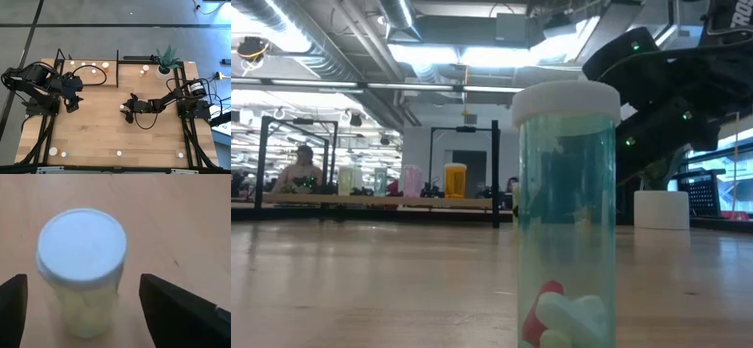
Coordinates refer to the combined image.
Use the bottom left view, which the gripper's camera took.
> Camera distance of the white-capped yellowish bottle seen at (82, 268) (m)? Tell me briefly.
Roughly 0.073m.
> Which one is deeper in the image, the surface at (208, 185) or the surface at (19, 229)? Tell me briefly.
I'd go with the surface at (208, 185).
> Is the distance from the camera to the surface at (135, 307) smaller than the distance from the camera to the surface at (172, 295)?
no
